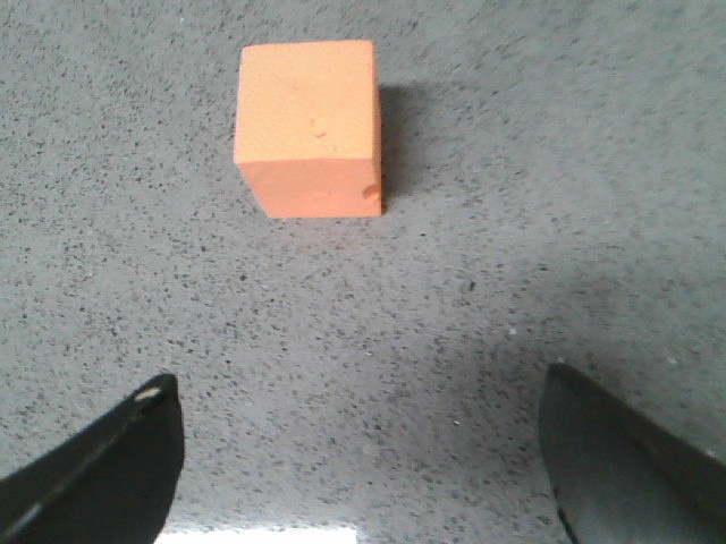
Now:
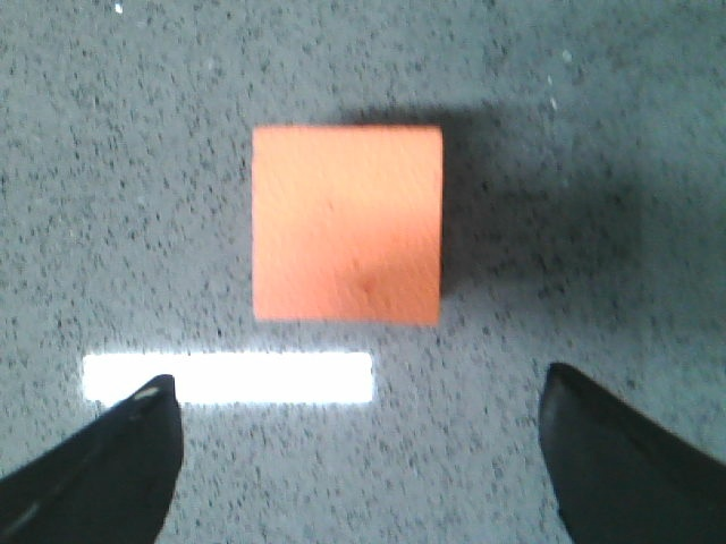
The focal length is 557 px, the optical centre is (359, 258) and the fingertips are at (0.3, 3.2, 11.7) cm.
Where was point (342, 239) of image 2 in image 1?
[302, 107]
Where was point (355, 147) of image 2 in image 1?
[312, 52]
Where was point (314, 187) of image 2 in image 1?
[283, 77]
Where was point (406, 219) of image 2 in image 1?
[348, 92]
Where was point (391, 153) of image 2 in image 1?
[337, 54]
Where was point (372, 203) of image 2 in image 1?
[324, 84]
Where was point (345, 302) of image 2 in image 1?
[303, 146]
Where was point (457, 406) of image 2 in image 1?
[403, 295]
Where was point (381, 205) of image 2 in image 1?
[330, 84]
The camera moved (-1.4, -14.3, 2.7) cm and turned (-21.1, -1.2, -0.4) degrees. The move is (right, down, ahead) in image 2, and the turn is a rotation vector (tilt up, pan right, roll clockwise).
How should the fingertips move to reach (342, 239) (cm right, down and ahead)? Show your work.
In image 1: (302, 107)
Lens distortion: small
Without the rotation = (302, 107) rotated by (21.1, 1.2, 0.4) degrees = (306, -150)
Disparity in y = -150 - 239 = -389 px
Pixels from centre = -150 - 258 = -408 px
Depth = (focal length × move down - pixels from centre × move ahead) / disparity = (557 × (-14.3) - (-408) × 2.7) / (-389) = (-7965.1 - (-1101.6)) / (-389) = -6863.5 / (-389) = 17.6 cm
Right of the camera = (x - centre x) × depth / focal length = (342 - 359) × 17.6 / 557 = -0.5 cm
Down from the camera = (y - centre y) × depth / focal length = (239 - 258) × 17.6 / 557 = -0.6 cm
From the fingertips = (right, down, depth) - fingertips = (-0.5, -0.6, 17.6) - (0.3, 3.2, 11.7) = (-0.8, -3.8, 5.9) cm
Between the fingers? no
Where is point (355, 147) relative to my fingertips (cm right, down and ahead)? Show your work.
In image 1: (312, 52)
Lens distortion: small
Without the rotation = (312, 52) rotated by (21.1, 1.2, 0.4) degrees = (316, -233)
Disparity in y = -233 - 147 = -380 px
Pixels from centre = -233 - 258 = -491 px
Depth = (focal length × move down - pixels from centre × move ahead) / disparity = (557 × (-14.3) - (-491) × 2.7) / (-380) = (-7965.1 - (-1325.7)) / (-380) = -6639.4 / (-380) = 17.5 cm
Right of the camera = (x - centre x) × depth / focal length = (355 - 359) × 17.5 / 557 = -0.1 cm
Down from the camera = (y - centre y) × depth / focal length = (147 - 258) × 17.5 / 557 = -3.5 cm
From the fingertips = (right, down, depth) - fingertips = (-0.1, -3.5, 17.5) - (0.3, 3.2, 11.7) = (-0.4, -6.7, 5.8) cm
Between the fingers? no
